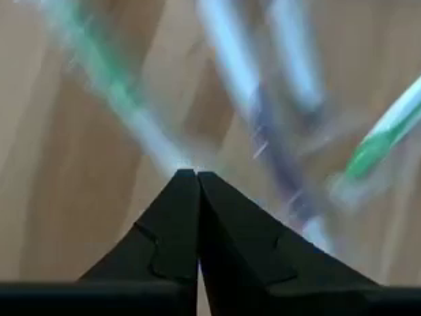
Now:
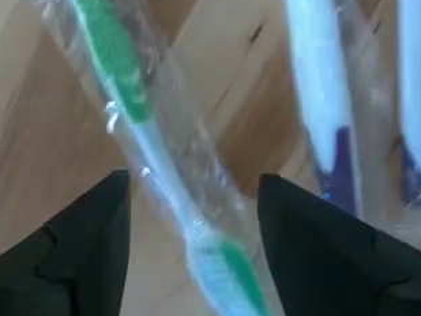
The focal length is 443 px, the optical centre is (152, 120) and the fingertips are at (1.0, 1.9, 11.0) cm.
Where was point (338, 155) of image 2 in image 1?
[262, 101]
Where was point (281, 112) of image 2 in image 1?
[218, 94]
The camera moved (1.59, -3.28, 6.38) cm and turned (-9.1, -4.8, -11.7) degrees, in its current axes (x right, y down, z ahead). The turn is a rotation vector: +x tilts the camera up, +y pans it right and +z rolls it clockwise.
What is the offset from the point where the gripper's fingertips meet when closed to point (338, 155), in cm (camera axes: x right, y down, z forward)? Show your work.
In image 1: (262, 101)
Lens distortion: small
Without the rotation = (262, 101) rotated by (9.1, 4.8, 11.7) degrees = (313, 56)
Parallax in y = 56 - 155 = -99 px
Pixels from centre = 56 - 120 = -64 px
Depth = (focal length * move down - pixels from centre * move ahead) / parallax = (443 * (-3.28) - (-64) * 6.38) / (-99) = (-1453.04 - (-408.32)) / (-99) = -1044.72 / (-99) = 10.6 cm
Right of the camera = (x - centre x) * depth / focal length = (338 - 152) * 10.6 / 443 = 4.5 cm
Down from the camera = (y - centre y) * depth / focal length = (155 - 120) * 10.6 / 443 = 0.8 cm
Offset = (right, down, depth) - fingertips = (4.5, 0.8, 10.6) - (1.0, 1.9, 11.0) = (3.5, -1.1, -0.4) cm
Between the fingers? maybe
